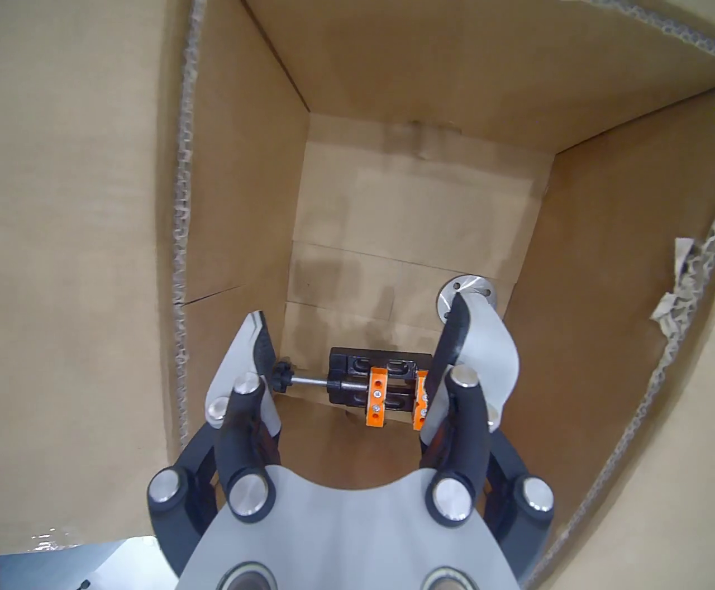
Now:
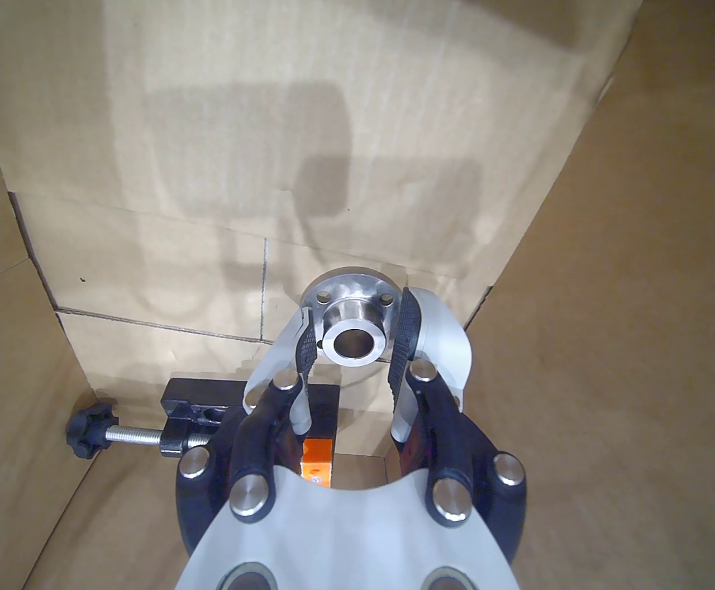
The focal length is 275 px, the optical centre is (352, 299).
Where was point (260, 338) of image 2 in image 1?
[394, 320]
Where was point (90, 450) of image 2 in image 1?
[284, 386]
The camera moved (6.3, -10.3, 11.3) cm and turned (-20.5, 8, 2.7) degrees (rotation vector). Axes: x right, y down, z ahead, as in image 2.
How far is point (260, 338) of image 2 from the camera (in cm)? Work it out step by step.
In image 1: (394, 320)
Lens distortion: small
With the camera's turn undone = (394, 320) rotated by (20.5, -8, -2.7) degrees = (354, 218)
Shift in y = 218 - 338 = -120 px
Pixels from centre = 218 - 299 = -81 px
Depth = (focal length * move down - pixels from centre * move ahead) / shift = (275 * (-10.3) - (-81) * 11.3) / (-120) = (-2832.5 - (-915.3)) / (-120) = -1917.2 / (-120) = 16.0 cm
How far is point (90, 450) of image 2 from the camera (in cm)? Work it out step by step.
In image 1: (284, 386)
Lens distortion: too large to triangulate
Depth by eye ~ 16.9 cm
